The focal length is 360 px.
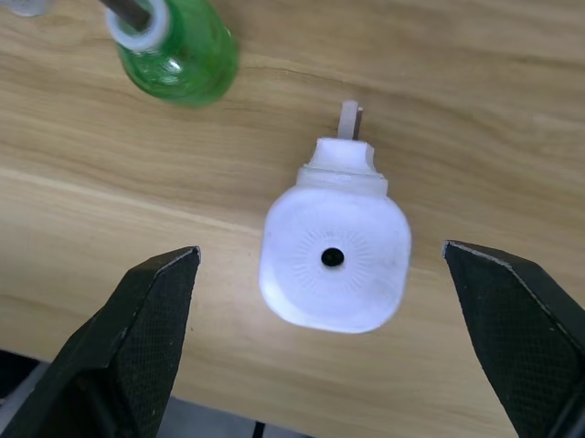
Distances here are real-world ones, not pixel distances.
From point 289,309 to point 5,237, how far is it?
170 mm

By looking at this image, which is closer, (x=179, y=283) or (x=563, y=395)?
(x=563, y=395)

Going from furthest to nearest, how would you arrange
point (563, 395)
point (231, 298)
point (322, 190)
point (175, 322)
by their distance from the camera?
point (231, 298) → point (322, 190) → point (175, 322) → point (563, 395)

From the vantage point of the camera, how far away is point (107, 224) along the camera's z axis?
0.595 ft

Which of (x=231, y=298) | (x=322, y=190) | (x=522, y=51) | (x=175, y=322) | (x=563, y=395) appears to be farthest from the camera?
(x=231, y=298)

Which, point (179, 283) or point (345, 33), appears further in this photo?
point (345, 33)

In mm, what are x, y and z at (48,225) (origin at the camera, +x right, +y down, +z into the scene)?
(-128, 5, 185)

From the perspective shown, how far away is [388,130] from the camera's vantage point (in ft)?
0.511

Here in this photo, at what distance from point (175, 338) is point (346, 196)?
6.4 centimetres

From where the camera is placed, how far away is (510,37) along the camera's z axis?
0.471ft

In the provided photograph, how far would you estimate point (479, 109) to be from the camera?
149mm

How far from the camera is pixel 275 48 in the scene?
156 millimetres

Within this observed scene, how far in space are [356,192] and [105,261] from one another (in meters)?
0.142

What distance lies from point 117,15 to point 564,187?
0.182 meters

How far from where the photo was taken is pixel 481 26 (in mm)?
144

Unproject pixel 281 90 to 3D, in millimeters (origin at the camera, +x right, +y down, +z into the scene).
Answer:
(-5, -56, 160)

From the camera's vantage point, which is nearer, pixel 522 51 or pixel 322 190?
pixel 322 190

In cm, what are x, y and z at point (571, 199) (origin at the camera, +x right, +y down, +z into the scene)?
(11.9, -0.7, 15.0)

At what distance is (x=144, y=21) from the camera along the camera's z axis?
111 mm

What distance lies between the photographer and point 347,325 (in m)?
0.115

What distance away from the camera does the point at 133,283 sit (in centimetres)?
7.3

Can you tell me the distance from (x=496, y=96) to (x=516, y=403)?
0.123 metres

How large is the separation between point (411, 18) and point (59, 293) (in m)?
0.221
